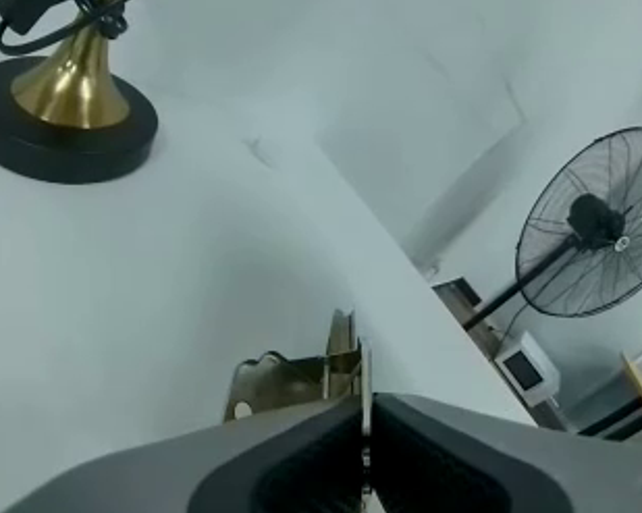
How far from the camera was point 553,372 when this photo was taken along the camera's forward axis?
6.035ft

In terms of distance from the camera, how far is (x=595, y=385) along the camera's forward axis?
1.713 m

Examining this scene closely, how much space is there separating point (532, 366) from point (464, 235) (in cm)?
122.9

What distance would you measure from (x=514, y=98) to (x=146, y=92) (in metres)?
0.798

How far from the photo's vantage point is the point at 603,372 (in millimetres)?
1667

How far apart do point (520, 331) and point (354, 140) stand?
83.45 inches

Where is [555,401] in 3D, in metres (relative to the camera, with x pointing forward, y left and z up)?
(1.907, -1.757, -1.174)

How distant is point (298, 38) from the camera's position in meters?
0.319

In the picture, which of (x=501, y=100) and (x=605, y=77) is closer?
(x=501, y=100)

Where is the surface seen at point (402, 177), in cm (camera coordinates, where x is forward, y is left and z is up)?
(68.8, -18.4, 18.2)

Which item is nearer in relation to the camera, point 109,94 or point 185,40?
point 109,94

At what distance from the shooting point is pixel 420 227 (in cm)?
100.8

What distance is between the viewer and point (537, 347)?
1.873 metres

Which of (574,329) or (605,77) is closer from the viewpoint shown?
(605,77)

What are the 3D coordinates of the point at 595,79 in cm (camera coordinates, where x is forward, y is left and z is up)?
(79.1, -100.5, 65.9)

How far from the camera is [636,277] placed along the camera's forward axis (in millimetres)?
856

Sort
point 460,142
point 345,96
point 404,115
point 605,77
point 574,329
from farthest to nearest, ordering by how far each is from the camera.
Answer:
point 574,329
point 605,77
point 460,142
point 404,115
point 345,96

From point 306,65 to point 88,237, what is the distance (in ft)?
1.030

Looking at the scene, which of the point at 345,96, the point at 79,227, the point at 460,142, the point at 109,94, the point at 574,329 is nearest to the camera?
the point at 79,227

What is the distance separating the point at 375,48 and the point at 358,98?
8.1 cm

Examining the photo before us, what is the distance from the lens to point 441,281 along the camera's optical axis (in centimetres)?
187.7

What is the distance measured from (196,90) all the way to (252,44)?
0.079 metres

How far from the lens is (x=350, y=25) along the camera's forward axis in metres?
0.332
